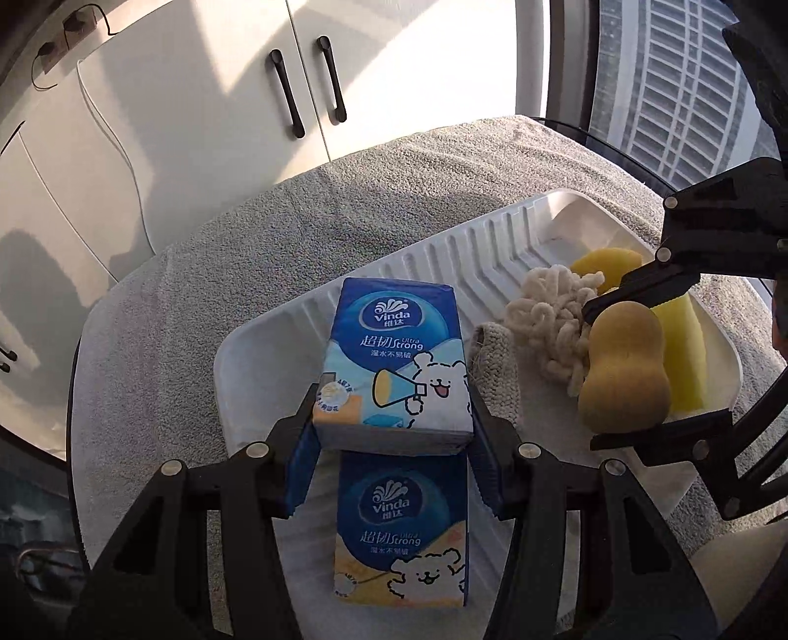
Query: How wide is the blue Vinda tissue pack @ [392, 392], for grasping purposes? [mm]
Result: 50 mm
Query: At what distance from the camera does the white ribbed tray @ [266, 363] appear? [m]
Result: 0.156 m
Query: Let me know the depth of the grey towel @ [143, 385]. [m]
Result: 0.175 m
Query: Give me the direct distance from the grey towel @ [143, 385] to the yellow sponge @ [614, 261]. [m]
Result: 0.338 m
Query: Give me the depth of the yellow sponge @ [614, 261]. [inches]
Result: 5.5 in
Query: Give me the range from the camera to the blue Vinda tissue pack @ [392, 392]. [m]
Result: 0.096 m
